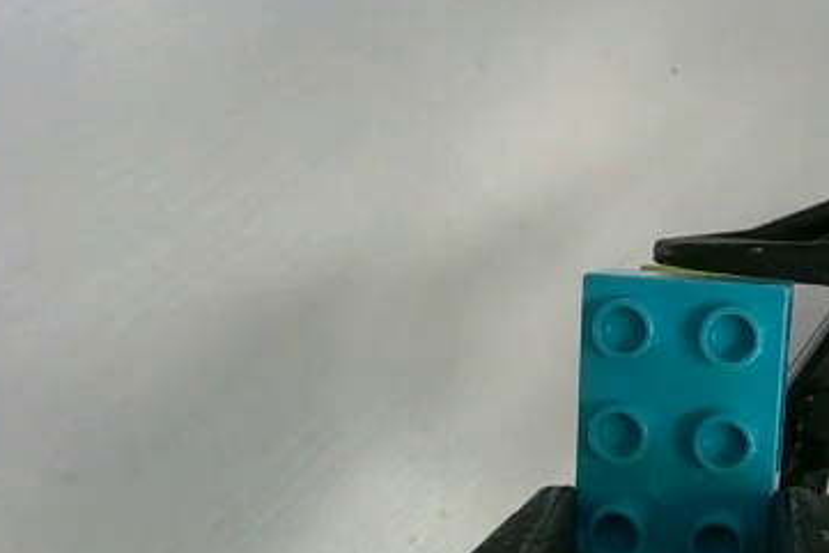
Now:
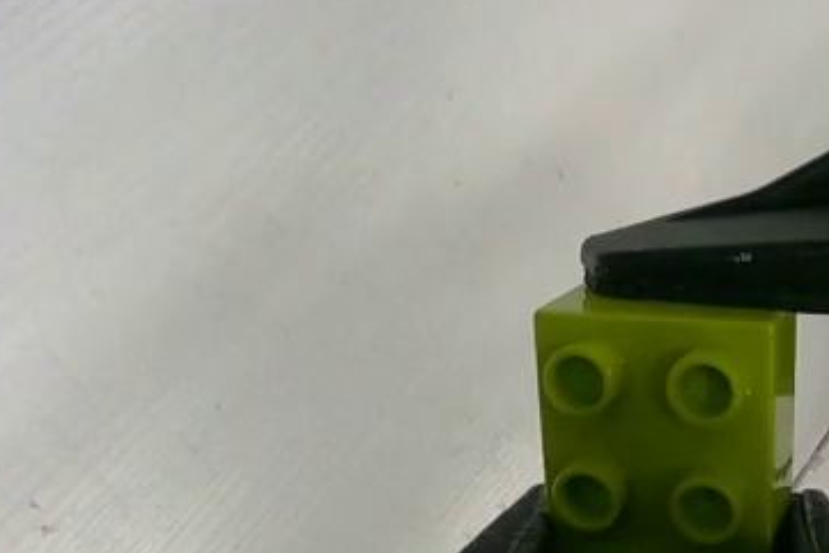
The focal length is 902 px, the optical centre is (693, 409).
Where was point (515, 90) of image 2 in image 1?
[501, 154]
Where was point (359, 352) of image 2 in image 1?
[353, 356]
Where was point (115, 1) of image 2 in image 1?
[216, 32]
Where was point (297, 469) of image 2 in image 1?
[288, 455]
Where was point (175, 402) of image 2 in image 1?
[200, 378]
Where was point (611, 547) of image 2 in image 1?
moved
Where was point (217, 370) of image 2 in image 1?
[238, 355]
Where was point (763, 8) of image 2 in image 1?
[688, 118]
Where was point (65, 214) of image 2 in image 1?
[144, 199]
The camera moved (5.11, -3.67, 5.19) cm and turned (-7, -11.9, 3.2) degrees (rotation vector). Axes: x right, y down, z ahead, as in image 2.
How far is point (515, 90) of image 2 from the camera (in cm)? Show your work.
Same point in image 1: (501, 154)
Lens distortion: small
With the camera's turn undone = (501, 154) rotated by (7, 11.9, -3.2) degrees = (670, 44)
Shift in x = 670 - 515 = 155 px
Pixels from centre = 670 - 693 = -23 px
Depth = (focal length * move right - pixels from centre * move ahead) / shift = (902 * 5.11 - (-23) * 5.19) / 155 = (4609.22 - (-119.37)) / 155 = 4728.59 / 155 = 30.5 cm
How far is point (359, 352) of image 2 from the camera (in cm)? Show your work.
Same point in image 1: (353, 356)
Lens distortion: small
With the camera's turn undone = (353, 356) rotated by (7, 11.9, -3.2) degrees = (546, 263)
Shift in x = 546 - 359 = 187 px
Pixels from centre = 546 - 693 = -147 px
Depth = (focal length * move right - pixels from centre * move ahead) / shift = (902 * 5.11 - (-147) * 5.19) / 187 = (4609.22 - (-762.93)) / 187 = 5372.15 / 187 = 28.7 cm
